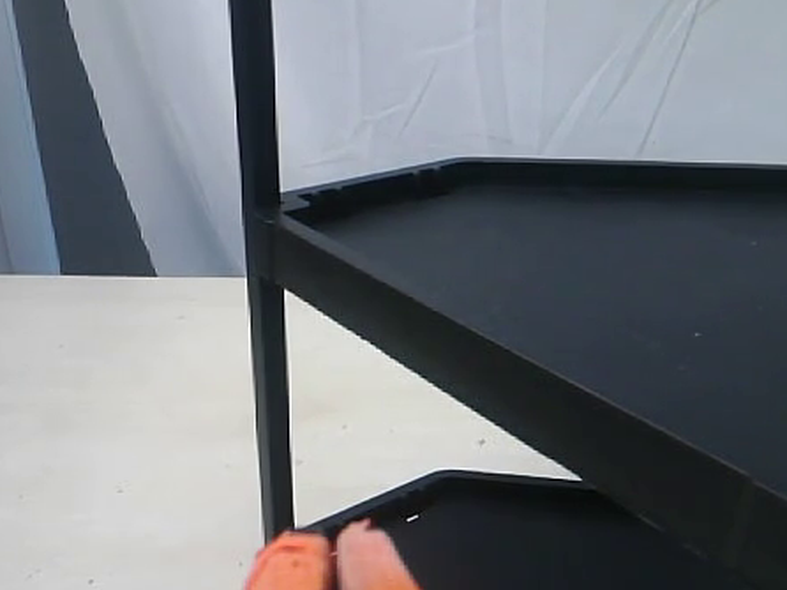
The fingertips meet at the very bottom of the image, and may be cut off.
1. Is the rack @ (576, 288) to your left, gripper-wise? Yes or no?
no
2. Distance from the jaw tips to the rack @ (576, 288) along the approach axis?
Looks like 16.3 centimetres.
